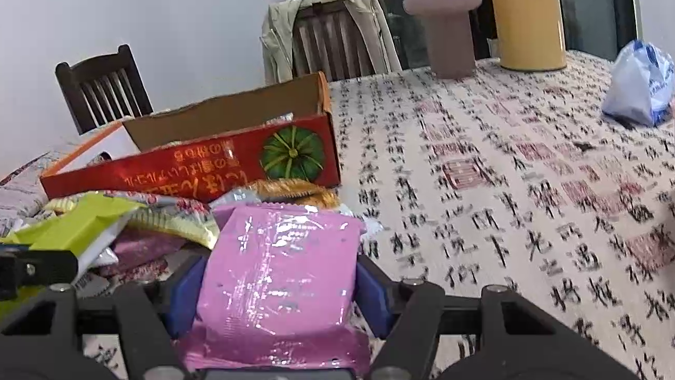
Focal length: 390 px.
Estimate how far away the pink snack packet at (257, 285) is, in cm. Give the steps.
Actual size: about 5.0 cm
Opposite edges: (201, 284), (354, 289)
Apparent size = sqrt((354 - 201)^2 + (289 - 284)^2) = 153 px
Distance from the camera = focal length * actual size / apparent size = 390 * 5.0 / 153 = 12.7 cm
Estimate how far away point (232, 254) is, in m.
0.13
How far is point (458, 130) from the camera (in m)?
0.40
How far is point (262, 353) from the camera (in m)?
0.11
